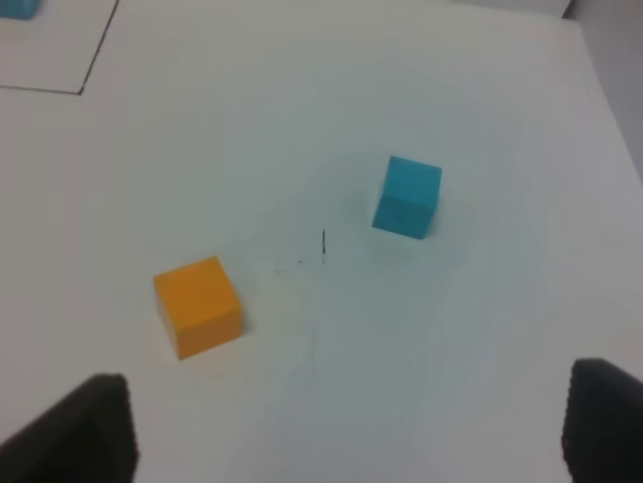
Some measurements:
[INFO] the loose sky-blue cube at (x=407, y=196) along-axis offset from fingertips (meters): 0.315
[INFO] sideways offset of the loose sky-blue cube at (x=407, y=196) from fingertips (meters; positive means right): 0.060
